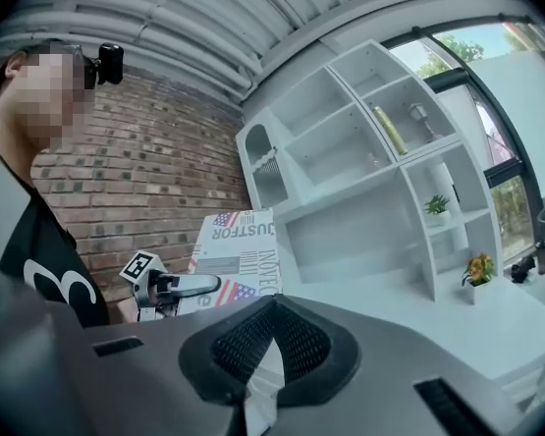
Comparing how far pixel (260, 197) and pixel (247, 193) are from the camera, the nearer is pixel (260, 197).
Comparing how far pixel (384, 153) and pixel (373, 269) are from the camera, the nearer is pixel (384, 153).
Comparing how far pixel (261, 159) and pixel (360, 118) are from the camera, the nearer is pixel (360, 118).
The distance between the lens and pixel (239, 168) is 41.4 inches.
